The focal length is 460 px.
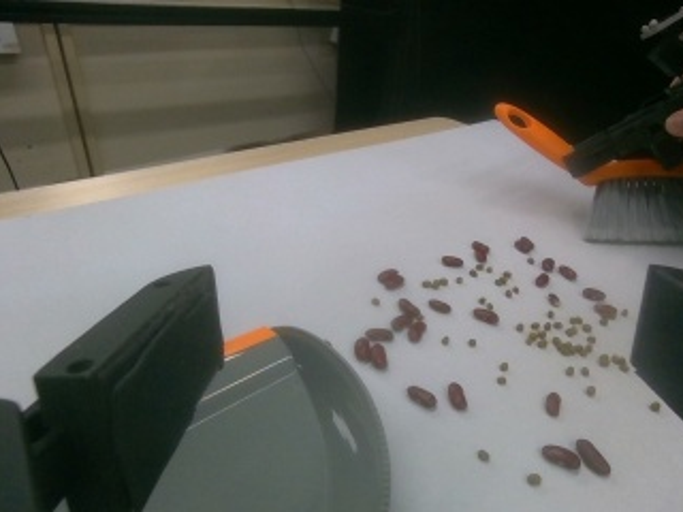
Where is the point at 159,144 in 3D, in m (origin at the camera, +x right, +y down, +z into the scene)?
(-0.572, -0.355, 1.514)

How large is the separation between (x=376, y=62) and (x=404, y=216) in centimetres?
133.3

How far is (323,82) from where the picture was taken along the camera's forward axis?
5.803ft

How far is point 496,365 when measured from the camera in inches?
9.95

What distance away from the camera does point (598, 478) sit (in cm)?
19.6

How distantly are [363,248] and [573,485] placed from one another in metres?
0.208

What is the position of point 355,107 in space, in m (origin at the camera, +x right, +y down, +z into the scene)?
(0.054, -0.541, 1.691)

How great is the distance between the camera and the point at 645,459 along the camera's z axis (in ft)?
0.670

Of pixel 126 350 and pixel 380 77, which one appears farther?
pixel 380 77

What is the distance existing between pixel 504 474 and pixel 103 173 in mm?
1511

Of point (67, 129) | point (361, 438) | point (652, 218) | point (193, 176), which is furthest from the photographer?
point (67, 129)

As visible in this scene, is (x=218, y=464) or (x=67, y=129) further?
(x=67, y=129)

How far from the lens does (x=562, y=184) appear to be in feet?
1.615

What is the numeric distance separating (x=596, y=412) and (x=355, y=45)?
1562 mm

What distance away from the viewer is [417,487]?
0.192m

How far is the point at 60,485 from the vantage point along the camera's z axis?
0.198ft

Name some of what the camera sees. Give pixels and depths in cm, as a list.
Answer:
- dustpan [291, 438]: 20.8 cm
- brush [654, 201]: 38.6 cm

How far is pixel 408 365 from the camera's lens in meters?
0.251
